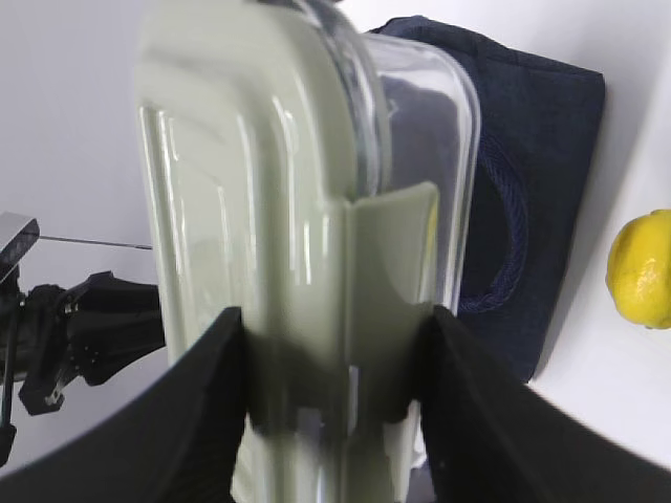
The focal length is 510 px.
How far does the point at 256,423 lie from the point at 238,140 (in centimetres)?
6.1

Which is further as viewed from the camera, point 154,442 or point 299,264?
point 299,264

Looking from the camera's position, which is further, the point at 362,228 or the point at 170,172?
the point at 170,172

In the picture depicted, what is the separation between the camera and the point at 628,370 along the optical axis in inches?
12.98

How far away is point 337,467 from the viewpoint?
102mm

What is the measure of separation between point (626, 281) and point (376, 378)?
250mm

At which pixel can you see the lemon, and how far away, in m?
(642, 268), 0.290 m

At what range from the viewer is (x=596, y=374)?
0.349 meters

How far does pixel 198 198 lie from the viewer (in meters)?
0.128

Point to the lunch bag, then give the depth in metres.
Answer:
(535, 157), 0.345 metres

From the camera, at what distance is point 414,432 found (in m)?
0.114

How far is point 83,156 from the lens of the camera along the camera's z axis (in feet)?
2.906

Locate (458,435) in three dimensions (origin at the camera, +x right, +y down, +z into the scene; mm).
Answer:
(20, 33, 85)

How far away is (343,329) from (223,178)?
42 millimetres

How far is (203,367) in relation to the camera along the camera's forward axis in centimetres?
8.9

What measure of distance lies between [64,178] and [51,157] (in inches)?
1.52

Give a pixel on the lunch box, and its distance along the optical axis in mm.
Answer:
(284,210), 92 mm

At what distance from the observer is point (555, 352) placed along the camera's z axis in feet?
1.246

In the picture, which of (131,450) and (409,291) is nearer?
(131,450)

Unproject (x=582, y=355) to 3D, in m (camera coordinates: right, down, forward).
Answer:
(0.170, 0.085, 0.360)
